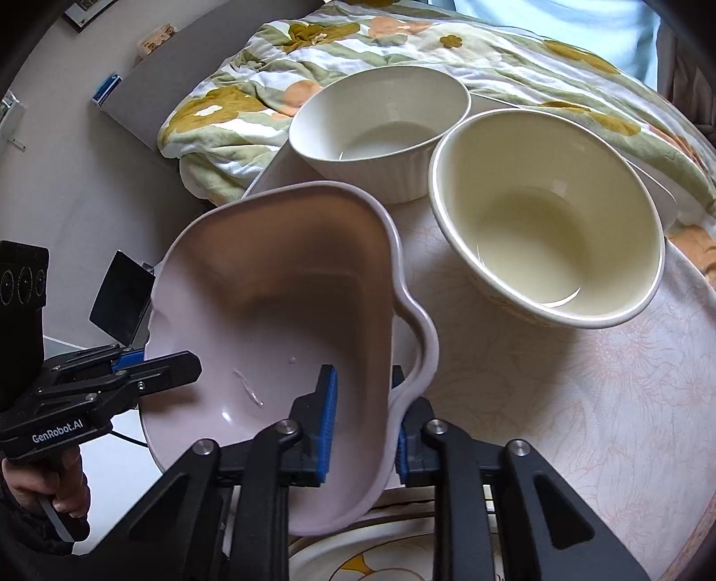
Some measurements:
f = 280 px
- Along the viewing direction, how far away is the pale floral cloth @ [582, 402]?
[A] 21.0 centimeters [B] 10.1 centimeters
- [B]
- Which of the side handle @ [427, 346] and pixel [370, 105] is the camera farther from?
[A] the side handle @ [427, 346] [B] pixel [370, 105]
- [B]
- How much further away from here is pixel [154, 166] than pixel [351, 285]?
[A] 36.2 centimeters [B] 51.9 centimeters
- [B]
- In this picture, how far from the camera is pixel [465, 421]?
[A] 7.8 centimeters [B] 18.3 centimeters [C] 11.9 centimeters
- [C]
- Pixel [267, 353] — depth?
[A] 15.8 centimeters [B] 30.8 centimeters
- [A]
- Estimate how far from the lens pixel [232, 372] is.
[A] 32.1 centimeters [B] 7.9 centimeters [C] 16.0 centimeters [D] 3.9 centimeters
- [C]
- Give the depth of pixel [253, 425] relative to the camera.
[A] 150.1 centimeters [B] 14.3 centimeters [C] 31.3 centimeters [D] 68.5 centimeters
- [B]
- how far is it the pale floral cloth @ [582, 402] to pixel [351, 285]
[A] 7.1 centimeters [B] 14.5 centimeters
- [B]
